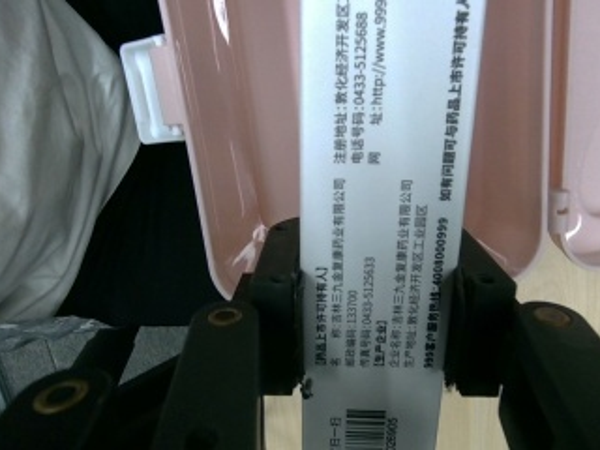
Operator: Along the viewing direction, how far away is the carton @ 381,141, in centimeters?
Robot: Close to 7.3 centimeters.
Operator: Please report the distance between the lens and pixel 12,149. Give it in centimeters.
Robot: Its depth is about 28.6 centimeters.
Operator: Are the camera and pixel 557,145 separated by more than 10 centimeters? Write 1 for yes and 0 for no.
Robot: 1
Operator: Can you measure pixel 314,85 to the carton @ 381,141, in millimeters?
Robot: It's about 16 millimeters.
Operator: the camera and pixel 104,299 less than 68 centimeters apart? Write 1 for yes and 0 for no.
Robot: 1
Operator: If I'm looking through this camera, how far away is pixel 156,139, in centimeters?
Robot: It's about 20.3 centimeters away.
